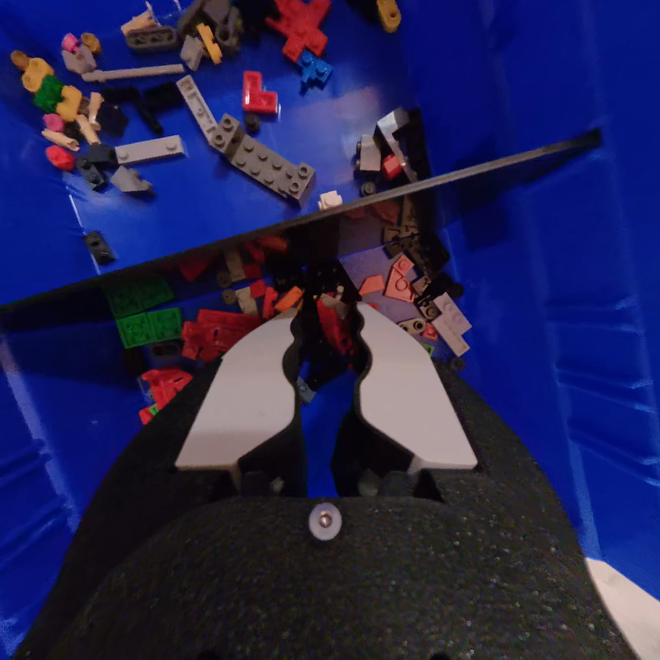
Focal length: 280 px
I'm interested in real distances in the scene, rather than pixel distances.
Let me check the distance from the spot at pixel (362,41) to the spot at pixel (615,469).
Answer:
approx. 8 inches
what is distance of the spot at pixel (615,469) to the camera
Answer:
approx. 3 inches
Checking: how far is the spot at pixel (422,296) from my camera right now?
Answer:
approx. 6 inches
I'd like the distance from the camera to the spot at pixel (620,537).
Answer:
approx. 4 inches
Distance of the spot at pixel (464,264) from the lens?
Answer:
approx. 5 inches
